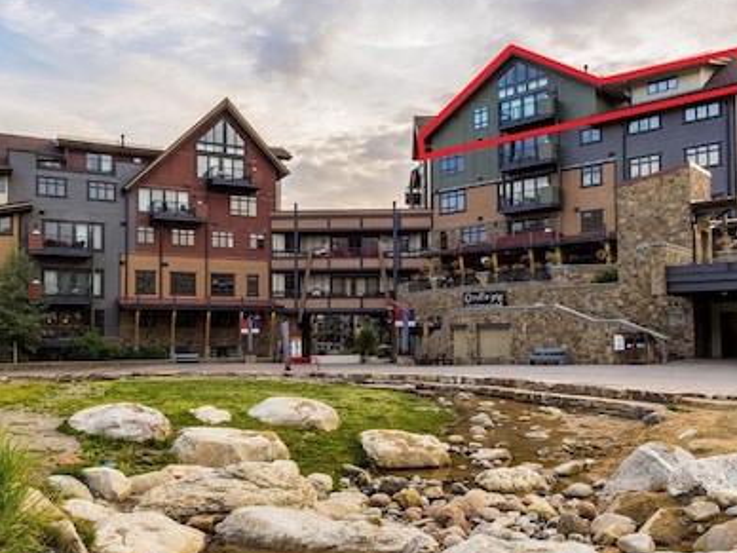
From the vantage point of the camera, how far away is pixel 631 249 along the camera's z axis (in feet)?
101

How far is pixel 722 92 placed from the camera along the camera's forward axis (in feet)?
135

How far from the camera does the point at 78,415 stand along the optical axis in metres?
12.0

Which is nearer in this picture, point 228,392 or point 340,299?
point 228,392

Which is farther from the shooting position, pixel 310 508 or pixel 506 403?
pixel 506 403

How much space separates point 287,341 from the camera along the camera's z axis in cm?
3112

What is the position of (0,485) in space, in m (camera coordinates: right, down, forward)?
(-2.96, 1.68, 5.52)

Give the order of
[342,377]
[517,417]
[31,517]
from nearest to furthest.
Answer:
[31,517]
[517,417]
[342,377]

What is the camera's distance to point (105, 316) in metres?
42.0

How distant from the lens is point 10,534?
17.5ft

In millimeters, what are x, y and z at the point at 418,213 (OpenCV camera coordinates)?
(3741, -4710, 53632)

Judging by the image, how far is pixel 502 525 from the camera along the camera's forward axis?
843cm

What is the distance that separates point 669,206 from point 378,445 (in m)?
22.6

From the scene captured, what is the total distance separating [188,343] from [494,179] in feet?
78.8

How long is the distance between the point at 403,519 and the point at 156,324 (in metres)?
37.2

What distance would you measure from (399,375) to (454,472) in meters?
14.9

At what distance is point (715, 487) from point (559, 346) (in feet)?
75.3

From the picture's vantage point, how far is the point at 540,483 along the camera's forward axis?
10.7 meters

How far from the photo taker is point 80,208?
42.2 meters

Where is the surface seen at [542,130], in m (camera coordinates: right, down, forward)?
(11.56, -9.76, 48.08)

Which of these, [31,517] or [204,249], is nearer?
[31,517]

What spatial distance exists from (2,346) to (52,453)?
29.6 metres

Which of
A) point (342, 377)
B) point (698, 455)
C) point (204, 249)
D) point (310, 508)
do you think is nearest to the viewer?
point (310, 508)
